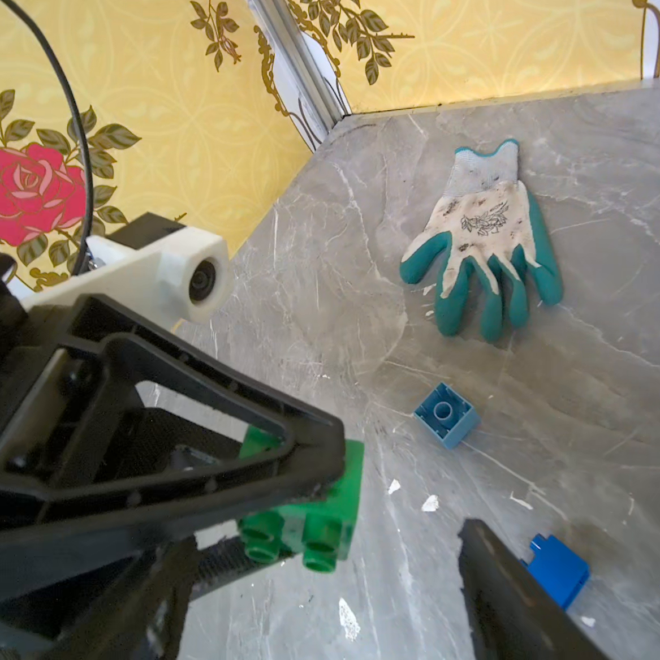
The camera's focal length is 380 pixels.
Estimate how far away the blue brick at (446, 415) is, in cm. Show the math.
Actual size ≈ 3.2 cm
Edges: (430, 431), (464, 398)
Apparent size = sqrt((464 - 430)^2 + (431 - 398)^2) = 47 px
Distance from the camera = focal length * actual size / apparent size = 380 * 3.2 / 47 = 25.9 cm
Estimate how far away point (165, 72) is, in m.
0.535
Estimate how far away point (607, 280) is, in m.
0.290
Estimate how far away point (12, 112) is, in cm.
45.3
